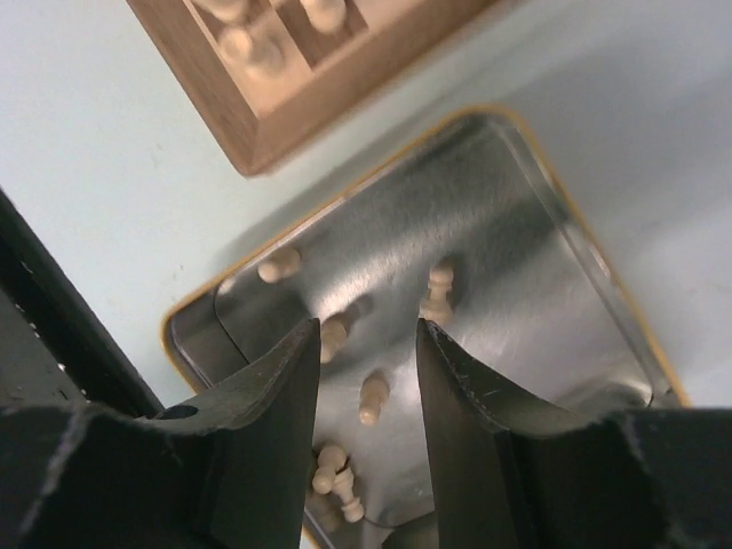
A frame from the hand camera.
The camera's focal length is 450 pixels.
distance camera pixel (231, 243)
Give it in inches.
9.6
Tell me how much more distant pixel (20, 164) is than pixel (387, 82). Give it in inches.
2.4
Can you tell how far pixel (660, 364) is from the camera? Give it in inches.
7.0
